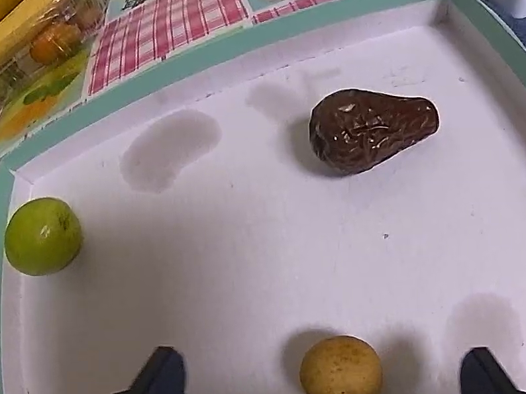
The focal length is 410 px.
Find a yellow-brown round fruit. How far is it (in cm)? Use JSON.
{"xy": [340, 372], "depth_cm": 12.2}
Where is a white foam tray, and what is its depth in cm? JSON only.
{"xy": [256, 266], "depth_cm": 16.4}
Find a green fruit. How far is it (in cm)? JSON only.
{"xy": [44, 236], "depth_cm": 15.8}
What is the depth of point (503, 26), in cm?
15.8
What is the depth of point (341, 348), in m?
0.126
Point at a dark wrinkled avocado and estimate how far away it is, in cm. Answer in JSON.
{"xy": [373, 130], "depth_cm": 14.8}
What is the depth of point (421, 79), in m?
0.188
